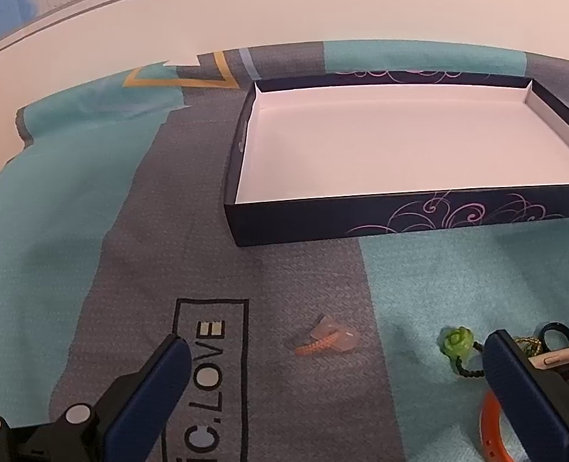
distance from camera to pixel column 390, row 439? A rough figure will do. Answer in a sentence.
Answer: Seen from the camera, pixel column 390, row 439 lies at a depth of 0.12m.
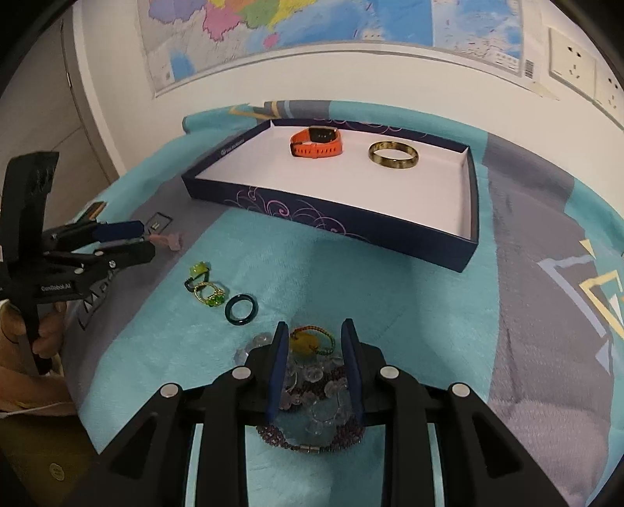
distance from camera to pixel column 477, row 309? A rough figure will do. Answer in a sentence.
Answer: Seen from the camera, pixel column 477, row 309 lies at a depth of 0.13m.
